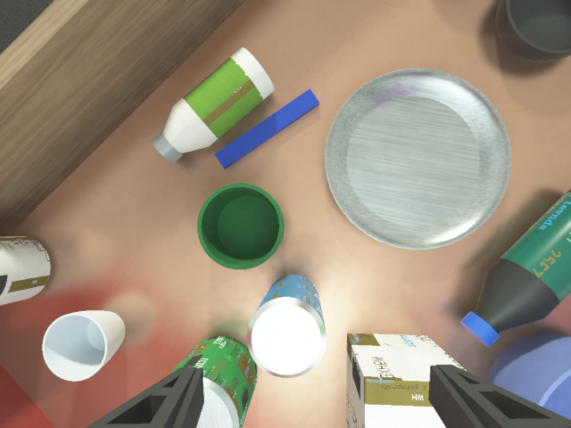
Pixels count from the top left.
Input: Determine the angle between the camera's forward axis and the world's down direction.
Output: 4 deg
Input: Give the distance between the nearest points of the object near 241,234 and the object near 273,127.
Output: 0.027 m
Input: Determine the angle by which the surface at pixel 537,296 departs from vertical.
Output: 89 deg
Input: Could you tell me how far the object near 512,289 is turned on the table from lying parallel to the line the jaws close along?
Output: 45 deg
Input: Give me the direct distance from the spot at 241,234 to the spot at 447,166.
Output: 0.217 m
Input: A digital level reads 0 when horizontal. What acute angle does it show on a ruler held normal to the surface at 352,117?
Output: 66 deg
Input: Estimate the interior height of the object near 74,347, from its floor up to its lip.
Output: 0.050 m
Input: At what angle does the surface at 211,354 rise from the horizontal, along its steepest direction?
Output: 90 deg
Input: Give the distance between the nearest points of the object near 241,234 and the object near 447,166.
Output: 0.052 m
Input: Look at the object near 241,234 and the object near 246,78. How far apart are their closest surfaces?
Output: 0.048 m
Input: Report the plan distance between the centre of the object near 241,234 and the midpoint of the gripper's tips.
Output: 0.077 m
